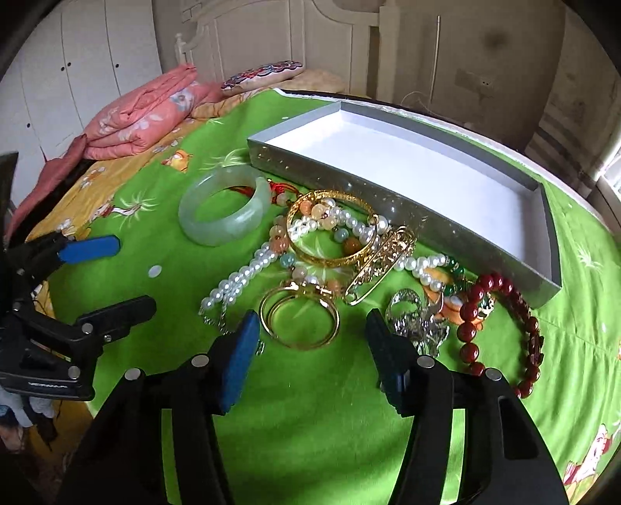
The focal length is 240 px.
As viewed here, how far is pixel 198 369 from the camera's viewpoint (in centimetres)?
6.7

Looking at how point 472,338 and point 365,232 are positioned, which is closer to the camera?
point 472,338

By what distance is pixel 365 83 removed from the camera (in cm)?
86.1

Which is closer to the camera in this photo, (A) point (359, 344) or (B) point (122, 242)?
(A) point (359, 344)

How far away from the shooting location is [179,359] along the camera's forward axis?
0.372 feet

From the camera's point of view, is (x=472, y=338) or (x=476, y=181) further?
(x=476, y=181)

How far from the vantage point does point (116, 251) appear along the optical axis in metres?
0.162

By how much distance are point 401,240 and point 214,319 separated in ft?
0.415

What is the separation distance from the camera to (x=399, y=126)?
25.7cm

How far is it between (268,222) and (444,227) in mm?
124

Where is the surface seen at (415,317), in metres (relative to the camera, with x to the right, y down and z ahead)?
(0.056, 0.033, 0.119)

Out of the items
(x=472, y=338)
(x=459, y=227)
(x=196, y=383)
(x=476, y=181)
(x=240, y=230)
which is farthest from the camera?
(x=476, y=181)

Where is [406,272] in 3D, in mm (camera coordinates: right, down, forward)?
(60, 10, 145)

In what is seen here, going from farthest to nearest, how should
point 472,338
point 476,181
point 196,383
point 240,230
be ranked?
point 476,181
point 240,230
point 472,338
point 196,383

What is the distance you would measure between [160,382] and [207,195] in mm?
172

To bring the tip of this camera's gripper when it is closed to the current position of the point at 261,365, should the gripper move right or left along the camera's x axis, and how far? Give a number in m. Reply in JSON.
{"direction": "left", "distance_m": 0.028}

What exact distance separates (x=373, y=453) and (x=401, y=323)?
7.1cm

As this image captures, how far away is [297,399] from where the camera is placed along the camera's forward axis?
102 millimetres

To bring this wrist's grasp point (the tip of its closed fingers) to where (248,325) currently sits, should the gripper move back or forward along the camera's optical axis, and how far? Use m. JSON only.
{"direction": "back", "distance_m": 0.031}

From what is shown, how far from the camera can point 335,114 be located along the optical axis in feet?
0.945

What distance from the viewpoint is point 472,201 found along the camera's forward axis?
7.44 inches

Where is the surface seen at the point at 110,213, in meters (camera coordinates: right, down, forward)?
(-0.235, -0.051, 0.201)

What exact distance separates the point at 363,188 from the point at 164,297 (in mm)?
156

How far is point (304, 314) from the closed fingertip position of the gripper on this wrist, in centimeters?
0.8

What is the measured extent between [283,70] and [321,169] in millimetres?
903

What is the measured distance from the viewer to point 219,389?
0.205 ft

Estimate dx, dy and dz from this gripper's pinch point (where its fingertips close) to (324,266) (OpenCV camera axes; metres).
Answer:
(0.006, -0.031, 0.017)
